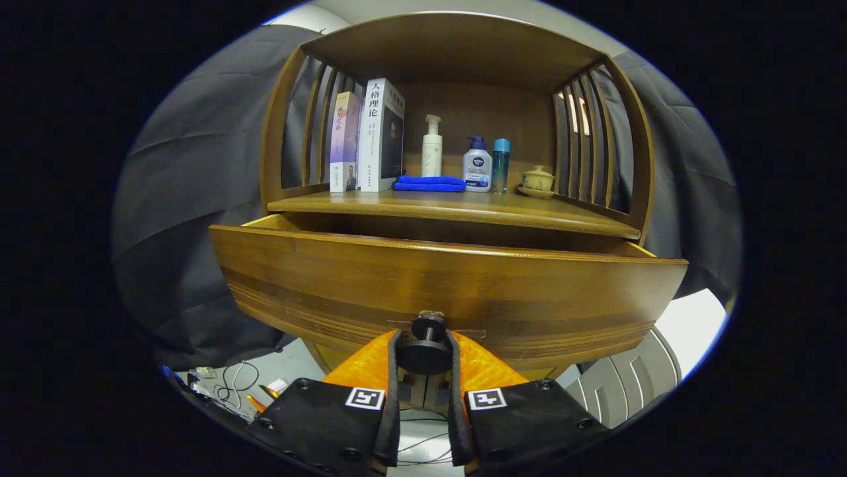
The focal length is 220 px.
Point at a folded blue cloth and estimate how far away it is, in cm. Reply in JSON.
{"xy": [429, 181], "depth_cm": 38.6}
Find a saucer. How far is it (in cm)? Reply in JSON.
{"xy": [536, 193], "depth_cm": 41.3}
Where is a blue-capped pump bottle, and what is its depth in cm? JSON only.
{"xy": [477, 165], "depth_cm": 40.5}
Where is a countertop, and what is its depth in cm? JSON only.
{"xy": [463, 207], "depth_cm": 24.2}
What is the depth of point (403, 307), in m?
0.142
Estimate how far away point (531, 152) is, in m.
0.472
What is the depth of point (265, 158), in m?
0.221
